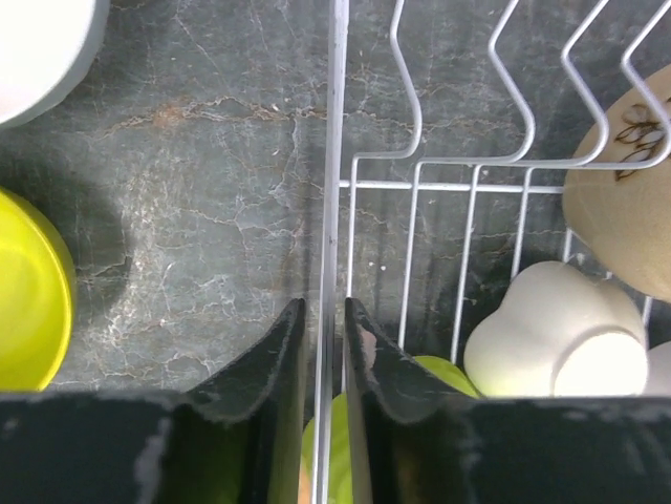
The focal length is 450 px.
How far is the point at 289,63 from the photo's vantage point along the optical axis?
22.1 cm

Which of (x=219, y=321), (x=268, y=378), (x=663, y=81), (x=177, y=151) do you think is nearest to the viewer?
(x=268, y=378)

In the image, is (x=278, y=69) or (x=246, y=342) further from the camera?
(x=246, y=342)

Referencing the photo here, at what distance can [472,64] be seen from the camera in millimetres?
238

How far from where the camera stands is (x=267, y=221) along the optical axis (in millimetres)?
236

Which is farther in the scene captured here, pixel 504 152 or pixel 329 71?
pixel 504 152

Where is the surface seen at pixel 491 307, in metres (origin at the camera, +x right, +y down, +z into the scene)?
(0.093, 0.033, 0.271)

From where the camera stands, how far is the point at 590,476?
0.099 feet

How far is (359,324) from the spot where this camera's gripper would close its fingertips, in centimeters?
3.3

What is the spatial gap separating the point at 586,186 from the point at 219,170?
0.564 feet

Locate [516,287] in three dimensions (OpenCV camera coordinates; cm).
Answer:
(9.3, 1.8, 23.4)

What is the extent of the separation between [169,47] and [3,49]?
68 millimetres

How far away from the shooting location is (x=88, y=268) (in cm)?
22.4

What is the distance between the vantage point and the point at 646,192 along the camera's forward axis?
0.575 ft

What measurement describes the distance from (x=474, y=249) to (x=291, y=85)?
0.135 metres

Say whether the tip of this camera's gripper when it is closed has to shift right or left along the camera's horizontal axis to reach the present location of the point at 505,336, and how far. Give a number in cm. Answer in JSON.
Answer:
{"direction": "right", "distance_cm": 8.8}

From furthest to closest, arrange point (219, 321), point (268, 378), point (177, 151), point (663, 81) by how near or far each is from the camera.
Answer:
point (219, 321), point (177, 151), point (663, 81), point (268, 378)

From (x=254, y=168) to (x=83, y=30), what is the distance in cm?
9.7

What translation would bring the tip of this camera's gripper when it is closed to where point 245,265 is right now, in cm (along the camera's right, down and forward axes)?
(-4.4, -1.2, 8.9)

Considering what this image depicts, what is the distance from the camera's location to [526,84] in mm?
246

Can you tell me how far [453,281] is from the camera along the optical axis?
0.263 m

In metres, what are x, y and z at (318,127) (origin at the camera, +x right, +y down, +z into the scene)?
(-0.009, -0.063, 0.230)

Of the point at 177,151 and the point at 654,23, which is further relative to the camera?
the point at 654,23

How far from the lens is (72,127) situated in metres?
0.209

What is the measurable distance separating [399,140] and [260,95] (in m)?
0.075

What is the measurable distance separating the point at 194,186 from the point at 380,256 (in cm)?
10.5

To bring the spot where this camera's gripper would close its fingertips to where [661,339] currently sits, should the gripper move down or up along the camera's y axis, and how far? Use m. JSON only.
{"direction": "down", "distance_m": 0.039}
